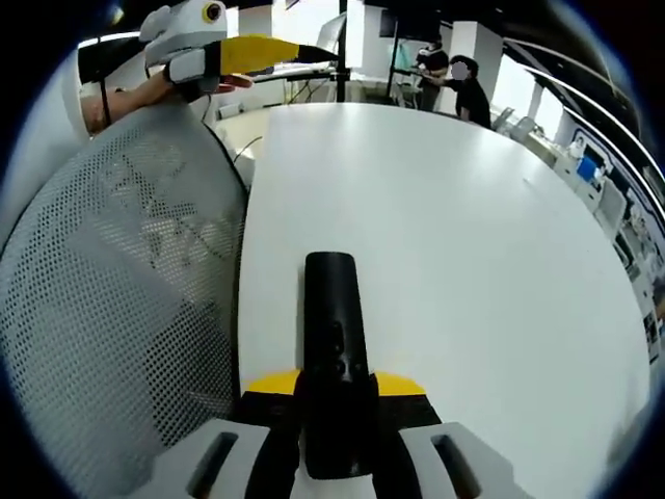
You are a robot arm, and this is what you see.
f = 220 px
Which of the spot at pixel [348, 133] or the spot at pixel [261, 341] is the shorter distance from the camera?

spot at pixel [261, 341]

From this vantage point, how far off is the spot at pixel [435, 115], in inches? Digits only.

23

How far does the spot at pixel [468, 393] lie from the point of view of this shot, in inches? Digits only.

5

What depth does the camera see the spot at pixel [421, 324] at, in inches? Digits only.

6

